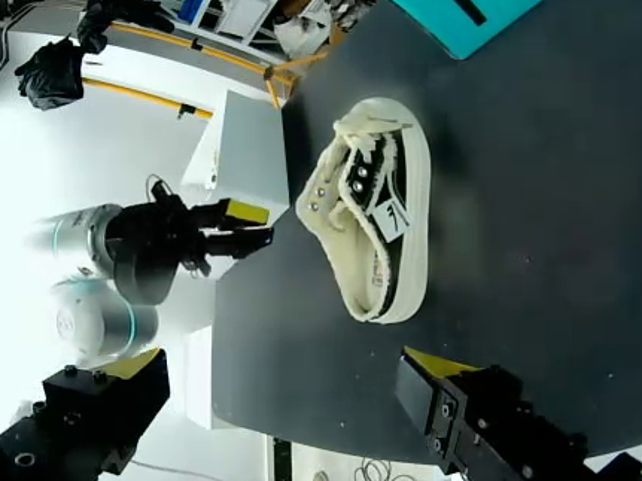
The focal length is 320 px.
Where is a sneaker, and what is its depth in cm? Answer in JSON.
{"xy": [364, 200], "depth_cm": 27.0}
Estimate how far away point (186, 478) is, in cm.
127.5
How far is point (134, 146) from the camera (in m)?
1.678
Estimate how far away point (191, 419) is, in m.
1.327
